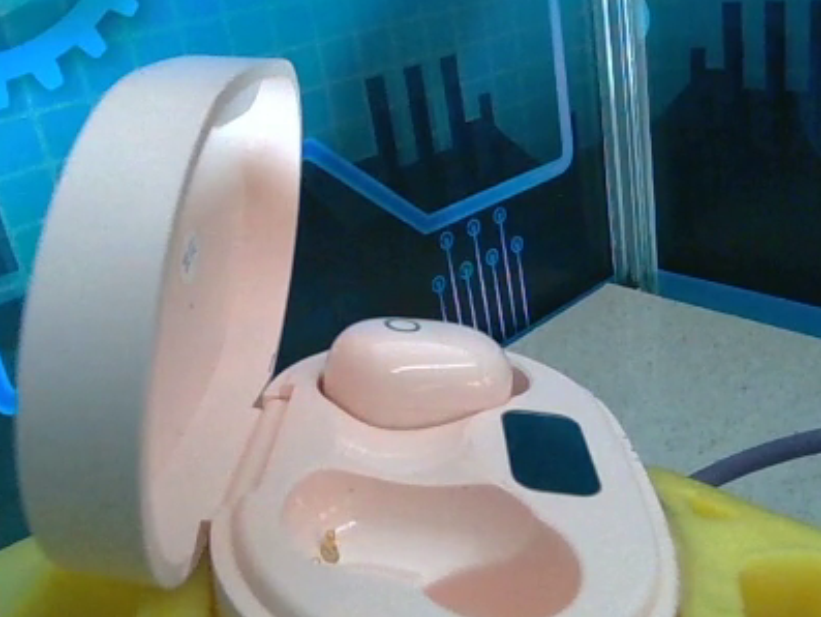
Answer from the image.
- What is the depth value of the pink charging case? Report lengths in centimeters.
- 6.6 centimeters
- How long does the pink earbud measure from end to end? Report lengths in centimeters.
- 2.0 centimeters
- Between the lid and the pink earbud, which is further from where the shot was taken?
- the pink earbud
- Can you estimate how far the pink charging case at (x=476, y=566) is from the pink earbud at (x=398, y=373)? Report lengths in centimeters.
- 2.2 centimeters
